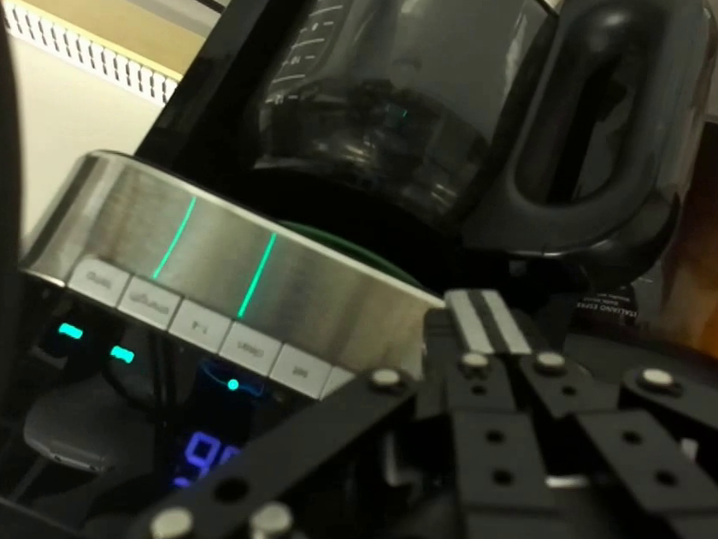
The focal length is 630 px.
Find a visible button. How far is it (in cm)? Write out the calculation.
Pixel: (202, 328)
Edge pixels: (175, 314), (224, 337)
Apparent size = sqrt((224 - 175)**2 + (337 - 314)**2) = 54 px
True size ~ 1.6 cm
Depth = focal length * true size / apparent size = 630 * 1.6 / 54 = 18.7 cm
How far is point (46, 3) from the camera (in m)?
0.602
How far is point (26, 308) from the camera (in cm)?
18.2
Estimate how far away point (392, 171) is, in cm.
24.0
